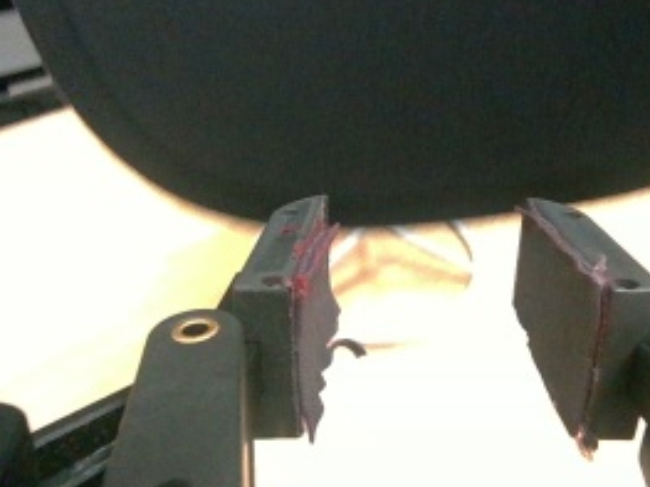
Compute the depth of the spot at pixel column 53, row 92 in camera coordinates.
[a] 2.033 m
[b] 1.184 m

[a]

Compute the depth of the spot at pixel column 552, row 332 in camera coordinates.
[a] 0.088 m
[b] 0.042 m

[a]

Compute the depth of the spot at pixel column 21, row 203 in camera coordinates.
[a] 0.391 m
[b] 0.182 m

[a]

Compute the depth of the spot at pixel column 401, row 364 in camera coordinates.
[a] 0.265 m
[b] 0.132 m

[a]

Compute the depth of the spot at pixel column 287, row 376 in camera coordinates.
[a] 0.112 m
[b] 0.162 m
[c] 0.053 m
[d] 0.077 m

[d]

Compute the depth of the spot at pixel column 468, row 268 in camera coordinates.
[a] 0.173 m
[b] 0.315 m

[b]

